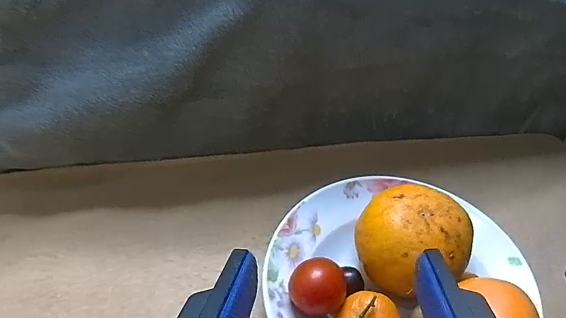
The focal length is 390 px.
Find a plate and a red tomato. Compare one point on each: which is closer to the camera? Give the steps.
Plate: pixel (318, 227), depth ≈ 24.0 cm
Red tomato: pixel (318, 286), depth ≈ 18.5 cm
Compare the depths: 18.5 < 24.0
Closer: red tomato
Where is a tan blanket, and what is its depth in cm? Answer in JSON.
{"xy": [116, 227], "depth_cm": 22.1}
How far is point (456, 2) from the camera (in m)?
0.26
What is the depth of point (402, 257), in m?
0.20
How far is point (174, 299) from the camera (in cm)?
19.8
